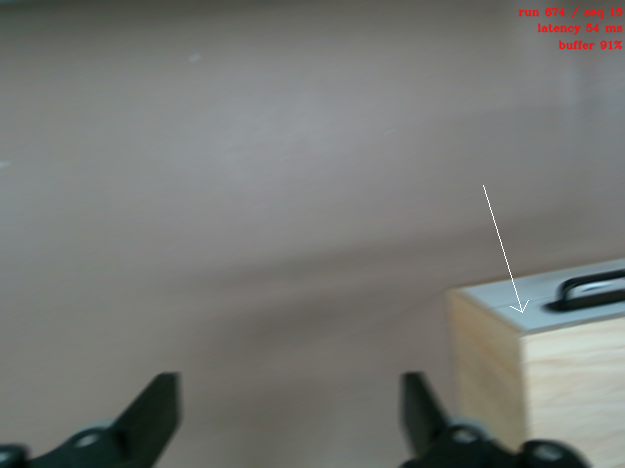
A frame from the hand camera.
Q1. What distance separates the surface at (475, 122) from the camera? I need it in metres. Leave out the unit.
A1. 0.576

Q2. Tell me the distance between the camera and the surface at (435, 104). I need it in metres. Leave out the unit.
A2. 0.568

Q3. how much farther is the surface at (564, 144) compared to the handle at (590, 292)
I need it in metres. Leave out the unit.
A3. 0.129

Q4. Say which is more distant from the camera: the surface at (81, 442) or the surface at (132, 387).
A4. surface at (132, 387)

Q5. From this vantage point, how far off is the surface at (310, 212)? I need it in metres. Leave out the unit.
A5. 0.578

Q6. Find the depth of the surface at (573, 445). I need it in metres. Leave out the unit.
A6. 0.434

